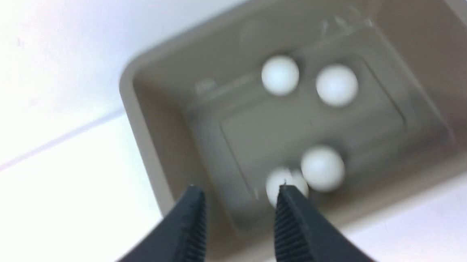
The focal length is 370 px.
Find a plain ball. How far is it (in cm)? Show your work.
Pixel: (280, 71)
Endpoints: (280, 55), (280, 95)
Apparent size = 95 - 55 = 40 px
Real size ≈ 4.4 cm
Distance = focal length · real size / apparent size = 370 · 4.4 / 40 = 40.7 cm
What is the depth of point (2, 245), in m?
0.429
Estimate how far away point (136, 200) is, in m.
0.409
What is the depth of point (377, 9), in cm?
39.7
